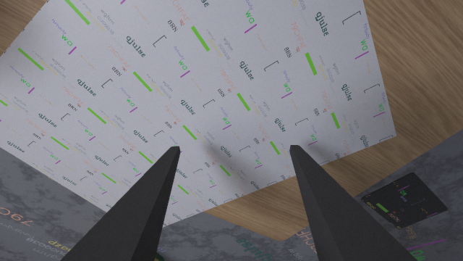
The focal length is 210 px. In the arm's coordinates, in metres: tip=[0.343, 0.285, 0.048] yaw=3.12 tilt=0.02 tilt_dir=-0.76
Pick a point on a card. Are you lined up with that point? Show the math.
Card: pixel (405, 201)
Spot straight below the gripper: (235, 127)
Error right in the picture ≈ 0.179 m
Error up in the picture ≈ -0.095 m
Picture right, in the arm's axes = (cos(yaw), sin(yaw)) = (cos(3.12), sin(3.12)) = (-1.000, 0.022)
Picture up, in the arm's axes = (-sin(yaw), cos(yaw)) = (-0.022, -1.000)
Move = error right · picture right + error up · picture up = 0.179 · (-1.000, 0.022) + (-0.095) · (-0.022, -1.000) = (-0.177, 0.099) m
Target = tip + move = (0.343, 0.285) + (-0.177, 0.099) = (0.166, 0.384) m
Length of the move = √((-0.177)² + 0.099²) = 0.203 m
Lined up (within 0.02 m)? 0.203 ≥ 0.02, so no
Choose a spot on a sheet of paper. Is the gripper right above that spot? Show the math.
Sheet of paper: pixel (189, 93)
Spot straight below the gripper: (235, 127)
Error right in the picture ≈ -0.034 m
Error up in the picture ≈ 0.030 m
Picture right, in the arm's axes = (cos(yaw), sin(yaw)) = (cos(3.12), sin(3.12)) = (-1.000, 0.022)
Picture up, in the arm's axes = (-sin(yaw), cos(yaw)) = (-0.022, -1.000)
Move = error right · picture right + error up · picture up = -0.034 · (-1.000, 0.022) + 0.030 · (-0.022, -1.000) = (0.033, -0.031) m
Target = tip + move = (0.343, 0.285) + (0.033, -0.031) = (0.376, 0.254) m
Length of the move = √(0.033² + (-0.031)²) = 0.045 m
Lined up (within 0.02 m)? 0.045 ≥ 0.02, so no
